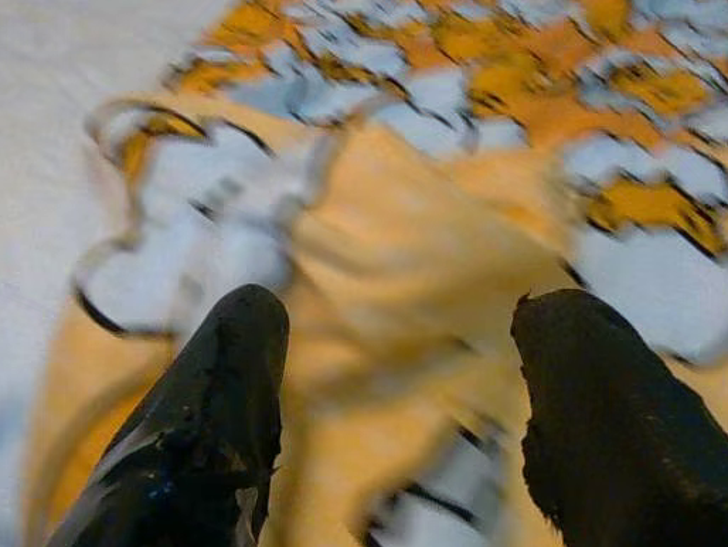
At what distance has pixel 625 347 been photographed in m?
0.08

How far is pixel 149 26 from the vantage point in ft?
2.64

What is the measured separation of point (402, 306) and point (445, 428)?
0.06m

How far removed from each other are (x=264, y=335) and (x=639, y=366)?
0.176 ft

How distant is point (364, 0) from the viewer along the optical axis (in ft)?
2.81

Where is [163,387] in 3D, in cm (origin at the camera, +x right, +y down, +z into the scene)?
(-2.5, 1.4, 7.2)

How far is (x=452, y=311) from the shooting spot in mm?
255

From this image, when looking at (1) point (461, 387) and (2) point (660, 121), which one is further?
(2) point (660, 121)

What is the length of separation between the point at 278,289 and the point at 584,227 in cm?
25.2

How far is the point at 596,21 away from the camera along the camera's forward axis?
0.75m

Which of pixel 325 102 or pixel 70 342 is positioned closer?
pixel 70 342

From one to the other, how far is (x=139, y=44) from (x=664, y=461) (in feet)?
2.71

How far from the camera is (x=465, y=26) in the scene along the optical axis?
0.77 m

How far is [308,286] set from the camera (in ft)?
0.80

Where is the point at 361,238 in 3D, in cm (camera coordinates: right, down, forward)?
(-0.1, -1.5, 25.1)

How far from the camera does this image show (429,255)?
0.822ft

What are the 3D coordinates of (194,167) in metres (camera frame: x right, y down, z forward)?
(-0.116, -0.072, 0.393)

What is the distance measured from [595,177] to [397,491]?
328 mm

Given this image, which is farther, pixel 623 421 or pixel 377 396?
pixel 377 396

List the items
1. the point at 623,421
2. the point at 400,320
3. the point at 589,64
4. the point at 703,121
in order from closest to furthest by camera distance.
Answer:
the point at 623,421 → the point at 400,320 → the point at 703,121 → the point at 589,64

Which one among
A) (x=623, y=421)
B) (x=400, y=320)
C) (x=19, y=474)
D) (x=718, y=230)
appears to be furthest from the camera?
(x=718, y=230)

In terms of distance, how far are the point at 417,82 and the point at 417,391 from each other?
43.6 cm

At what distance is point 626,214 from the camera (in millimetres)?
420
